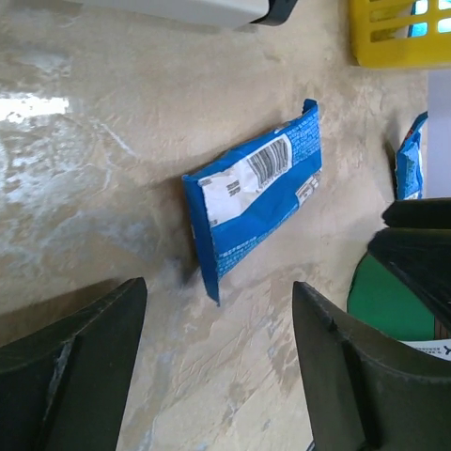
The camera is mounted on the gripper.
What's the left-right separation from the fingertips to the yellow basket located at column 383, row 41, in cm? right 12 cm
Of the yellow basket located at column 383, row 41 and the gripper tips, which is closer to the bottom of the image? the gripper tips
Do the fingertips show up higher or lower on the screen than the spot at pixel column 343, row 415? higher
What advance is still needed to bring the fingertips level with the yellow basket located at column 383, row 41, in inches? 8 in
